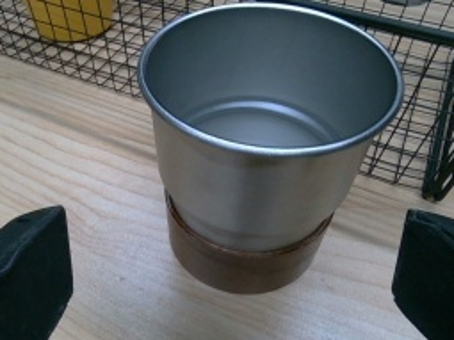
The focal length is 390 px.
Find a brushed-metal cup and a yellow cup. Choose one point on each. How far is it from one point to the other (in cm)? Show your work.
Brushed-metal cup: pixel (271, 84), depth ≈ 15.9 cm
Yellow cup: pixel (70, 20), depth ≈ 26.7 cm
Difference in the image plane ≈ 14.4 cm
Depth difference = 26.7 − 15.9 = 10.8 cm
Distance = √(difference in the image plane² + depth difference²) = √(14.4² + 10.8²) = 18.0 cm
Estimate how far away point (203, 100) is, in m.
0.16
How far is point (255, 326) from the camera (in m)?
0.15
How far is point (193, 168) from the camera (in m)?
0.11
